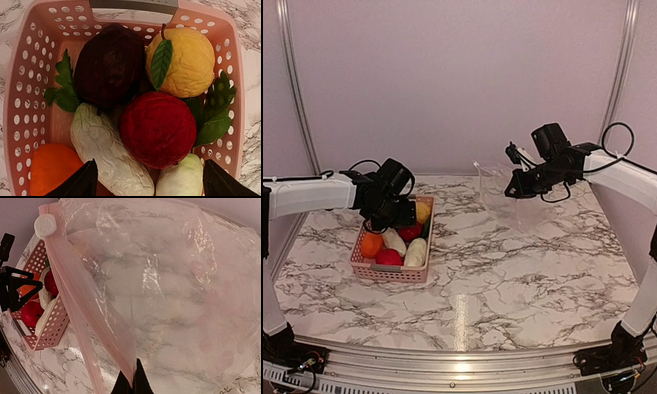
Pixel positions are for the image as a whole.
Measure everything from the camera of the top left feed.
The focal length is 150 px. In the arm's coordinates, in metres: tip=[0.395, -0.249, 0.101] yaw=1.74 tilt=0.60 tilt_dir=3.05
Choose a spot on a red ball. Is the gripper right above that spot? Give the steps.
Red ball: at (156, 130)
Going straight down, the gripper lands at: (144, 159)
Error right in the image ≈ 0.009 m
Error up in the image ≈ 0.025 m
Image right, in the arm's axes = (cos(yaw), sin(yaw)) = (cos(1.74), sin(1.74)) = (-0.168, 0.986)
Image up, in the arm's axes = (-sin(yaw), cos(yaw)) = (-0.986, -0.168)
Move = error right × image right + error up × image up = 0.009 × (-0.168, 0.986) + 0.025 × (-0.986, -0.168) = (-0.026, 0.005) m
Target = tip + move = (0.395, -0.249) + (-0.026, 0.005) = (0.369, -0.244) m
Length of the move = √((-0.026)² + 0.005²) = 0.026 m
Lined up (within 0.02 m)? 0.026 ≥ 0.02, so no
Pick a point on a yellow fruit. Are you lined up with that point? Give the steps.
Yellow fruit: at (186, 61)
Going straight down, the gripper lands at: (144, 159)
Error right in the image ≈ 0.035 m
Error up in the image ≈ 0.079 m
Image right, in the arm's axes = (cos(yaw), sin(yaw)) = (cos(1.74), sin(1.74)) = (-0.168, 0.986)
Image up, in the arm's axes = (-sin(yaw), cos(yaw)) = (-0.986, -0.168)
Move = error right × image right + error up × image up = 0.035 × (-0.168, 0.986) + 0.079 × (-0.986, -0.168) = (-0.084, 0.021) m
Target = tip + move = (0.395, -0.249) + (-0.084, 0.021) = (0.311, -0.228) m
Length of the move = √((-0.084)² + 0.021²) = 0.087 m
Lined up (within 0.02 m)? 0.087 ≥ 0.02, so no
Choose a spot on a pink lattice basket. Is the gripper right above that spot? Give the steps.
Pink lattice basket: at (27, 69)
Going straight down, the gripper lands at: (144, 159)
Error right in the image ≈ -0.111 m
Error up in the image ≈ 0.078 m
Image right, in the arm's axes = (cos(yaw), sin(yaw)) = (cos(1.74), sin(1.74)) = (-0.168, 0.986)
Image up, in the arm's axes = (-sin(yaw), cos(yaw)) = (-0.986, -0.168)
Move = error right × image right + error up × image up = -0.111 × (-0.168, 0.986) + 0.078 × (-0.986, -0.168) = (-0.058, -0.123) m
Target = tip + move = (0.395, -0.249) + (-0.058, -0.123) = (0.337, -0.372) m
Length of the move = √((-0.058)² + (-0.123)²) = 0.136 m
Lined up (within 0.02 m)? 0.136 ≥ 0.02, so no
